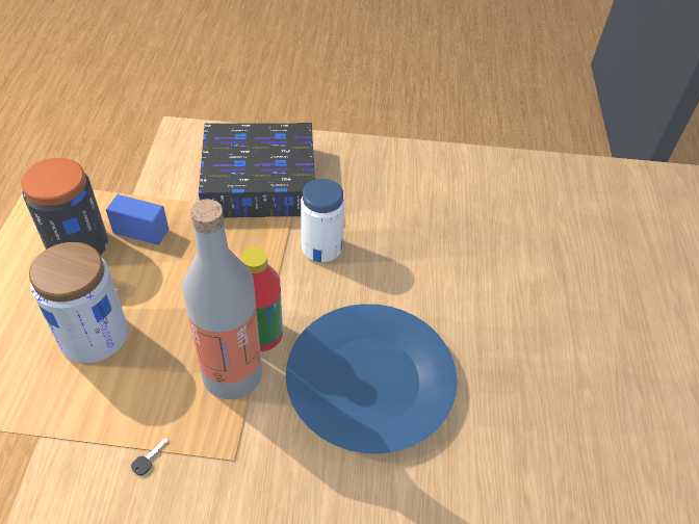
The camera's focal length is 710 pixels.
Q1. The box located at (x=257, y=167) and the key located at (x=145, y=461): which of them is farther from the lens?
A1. box

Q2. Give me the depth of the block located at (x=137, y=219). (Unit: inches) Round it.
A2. 40

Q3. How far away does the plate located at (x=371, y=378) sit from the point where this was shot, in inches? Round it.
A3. 36

